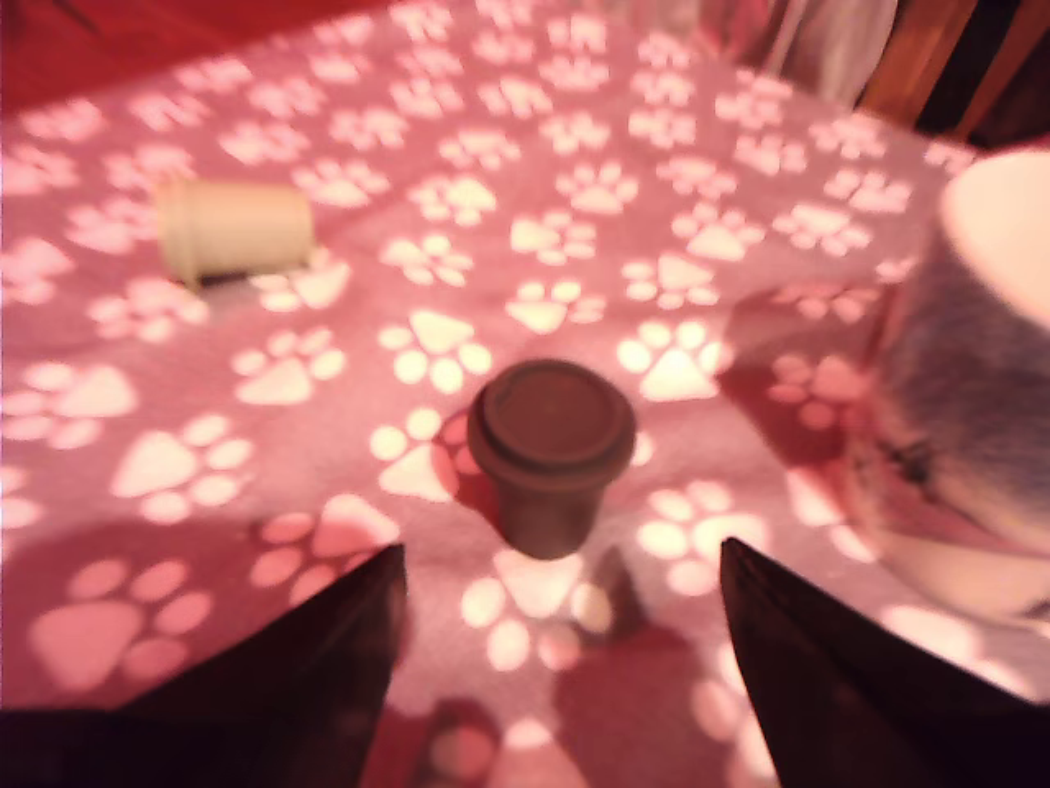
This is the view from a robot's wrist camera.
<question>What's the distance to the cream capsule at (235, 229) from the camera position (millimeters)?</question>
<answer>Looks like 225 mm.</answer>
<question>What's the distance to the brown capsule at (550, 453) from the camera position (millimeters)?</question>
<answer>Looks like 145 mm.</answer>
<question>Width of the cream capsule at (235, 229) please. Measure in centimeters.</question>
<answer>2.9 cm</answer>
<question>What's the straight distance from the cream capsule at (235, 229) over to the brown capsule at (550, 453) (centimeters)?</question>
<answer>Around 13.8 cm, point to point.</answer>
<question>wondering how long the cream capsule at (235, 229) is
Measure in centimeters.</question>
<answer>About 4.5 cm, I think.</answer>
